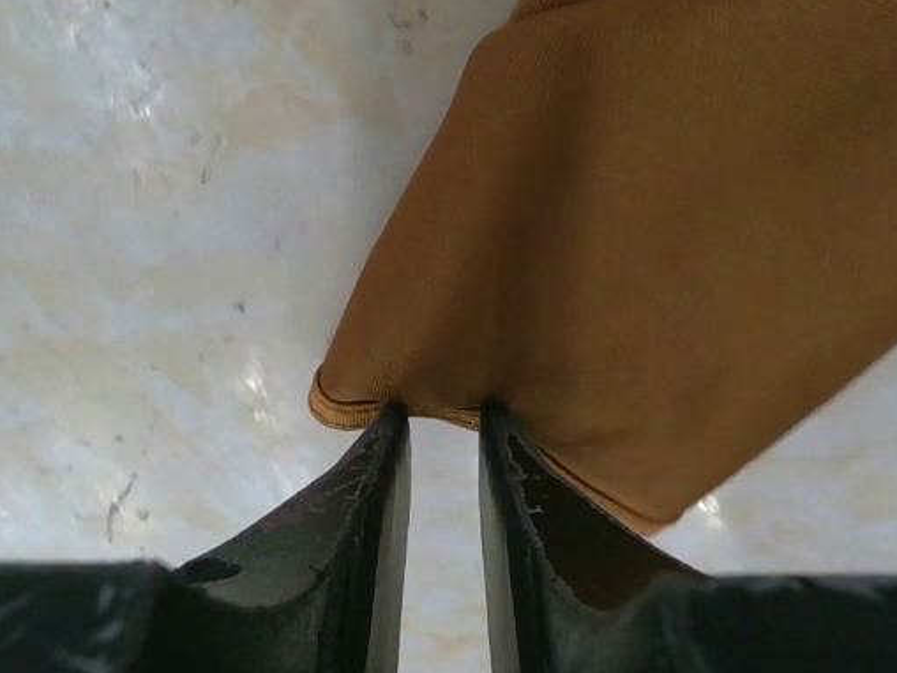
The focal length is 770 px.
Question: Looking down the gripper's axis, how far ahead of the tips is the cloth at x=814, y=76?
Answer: approximately 17mm

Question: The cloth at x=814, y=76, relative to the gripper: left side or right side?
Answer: right

